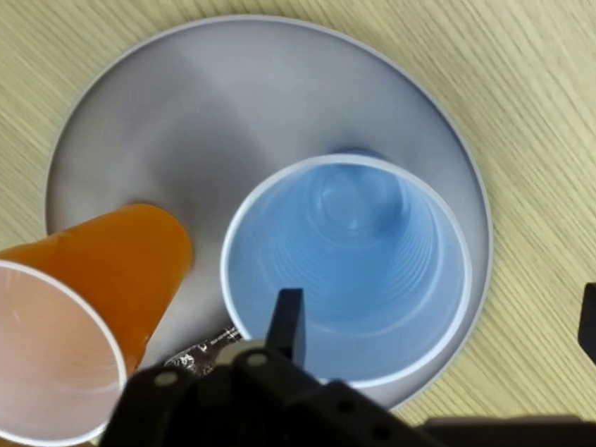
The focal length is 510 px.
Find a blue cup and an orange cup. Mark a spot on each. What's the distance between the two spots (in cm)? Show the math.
Blue cup: at (346, 233), depth ≈ 30.7 cm
Orange cup: at (36, 316), depth ≈ 26.0 cm
Gap in the image plane ≈ 16.2 cm
Depth gap = 30.7 - 26.0 = 4.7 cm
Straight-line distance = sqrt(gap in the image plane^2 + depth gap^2) = sqrt(16.2^2 + 4.7^2) = 16.9 cm
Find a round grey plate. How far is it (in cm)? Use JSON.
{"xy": [246, 94], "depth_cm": 28.1}
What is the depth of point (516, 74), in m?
0.272
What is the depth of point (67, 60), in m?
0.283
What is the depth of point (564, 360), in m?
0.337
